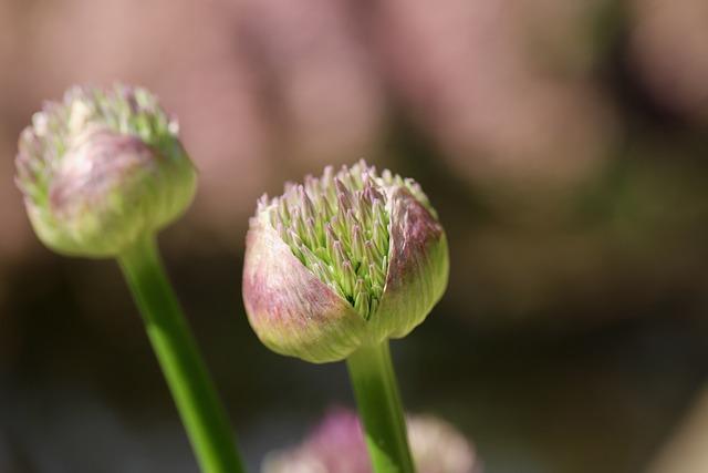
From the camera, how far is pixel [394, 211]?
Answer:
about 347 mm
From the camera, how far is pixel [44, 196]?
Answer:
about 393 mm
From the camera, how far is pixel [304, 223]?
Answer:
about 349 mm
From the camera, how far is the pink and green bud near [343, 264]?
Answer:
about 346 mm
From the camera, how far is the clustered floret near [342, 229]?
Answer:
about 347 mm
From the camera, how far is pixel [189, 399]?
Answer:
about 407 mm
